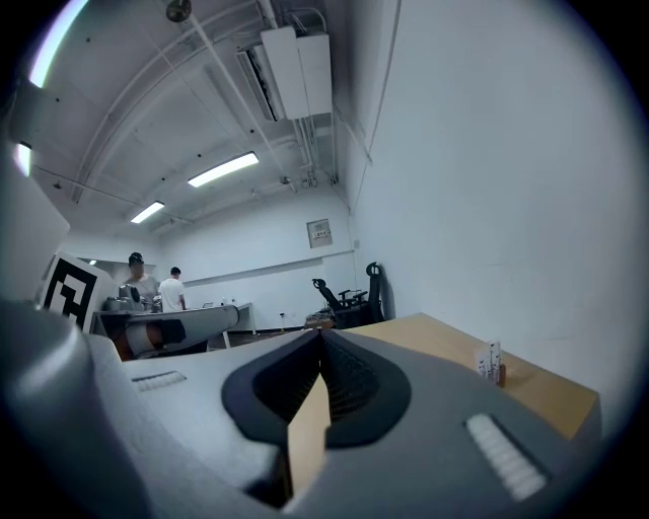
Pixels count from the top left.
Q: Is the spot at 337,152 nearer to the camera than the spot at 213,253, or the other way round?
A: spot at 337,152
Q: In this image, is the spot at 226,227 over 1.8 m away from the camera?
A: Yep
Q: which one closer to camera, the spot at 308,144 or the spot at 320,257?
A: spot at 308,144
Q: Guess how far the spot at 311,160 is from the lens. [m] No need to be exact. Just the number.
A: 2.4
Q: What's the straight distance from the spot at 308,144 over to the spot at 320,257 (m)? No need to be exact. Just the number.
A: 2.0
Q: Now find how far the spot at 387,156 is from the spot at 311,160. [m] No need to be exact. Just the number.
A: 1.8
